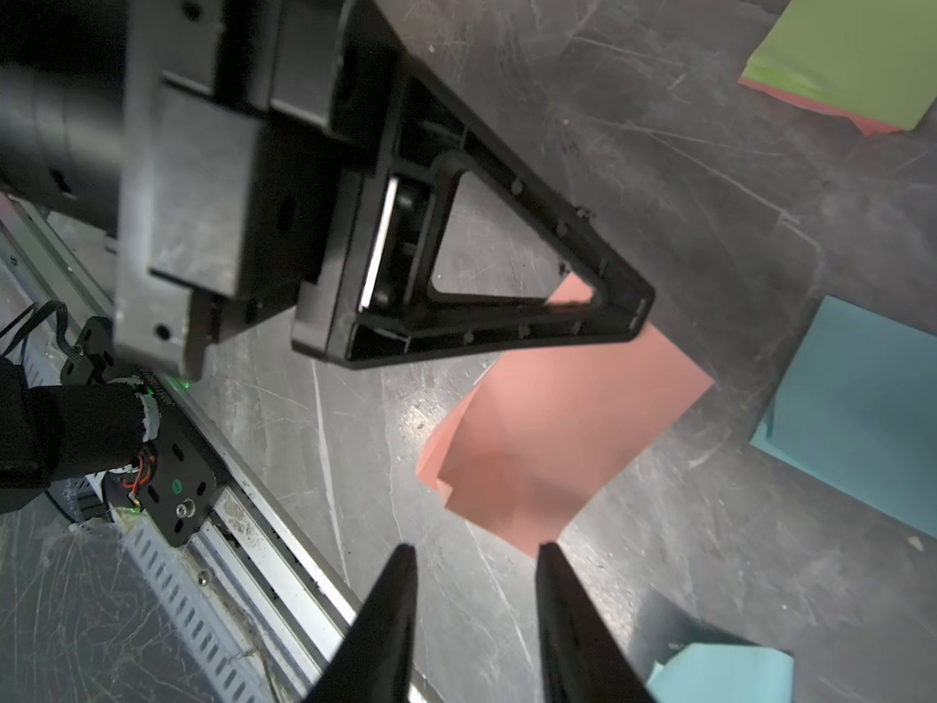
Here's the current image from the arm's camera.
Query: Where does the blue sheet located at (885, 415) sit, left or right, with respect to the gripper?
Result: right
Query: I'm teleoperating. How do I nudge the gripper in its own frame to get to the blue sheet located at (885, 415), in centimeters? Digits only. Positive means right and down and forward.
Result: 19.0, 2.2, 8.6
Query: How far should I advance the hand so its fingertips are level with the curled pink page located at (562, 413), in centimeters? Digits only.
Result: 3.4
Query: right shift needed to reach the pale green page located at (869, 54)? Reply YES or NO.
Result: YES
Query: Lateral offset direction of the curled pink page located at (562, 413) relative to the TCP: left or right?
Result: right
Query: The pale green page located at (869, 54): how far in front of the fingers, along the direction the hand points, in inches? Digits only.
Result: 6.2
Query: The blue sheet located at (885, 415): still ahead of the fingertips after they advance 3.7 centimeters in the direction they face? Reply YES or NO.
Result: YES
